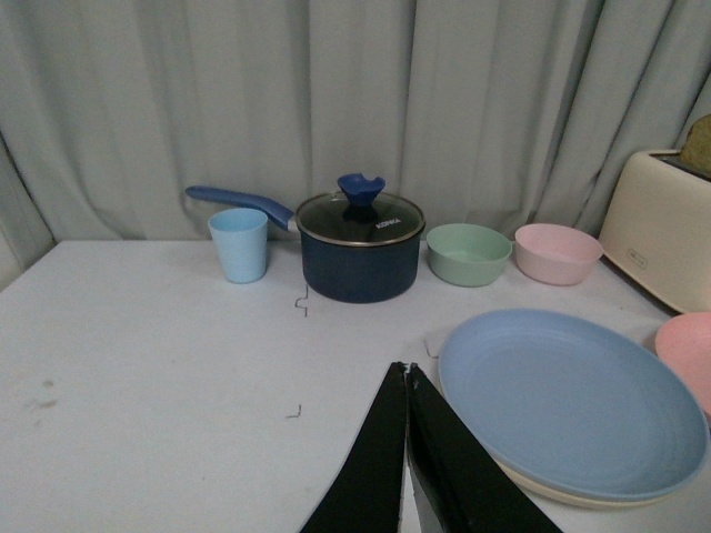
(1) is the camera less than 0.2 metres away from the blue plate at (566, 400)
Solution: No.
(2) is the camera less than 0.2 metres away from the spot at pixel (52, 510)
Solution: No.
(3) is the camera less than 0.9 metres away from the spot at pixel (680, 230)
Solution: Yes.
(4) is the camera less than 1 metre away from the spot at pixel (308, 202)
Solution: Yes.
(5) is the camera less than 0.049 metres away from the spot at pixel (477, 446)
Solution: No.
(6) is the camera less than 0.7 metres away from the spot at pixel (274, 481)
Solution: Yes.
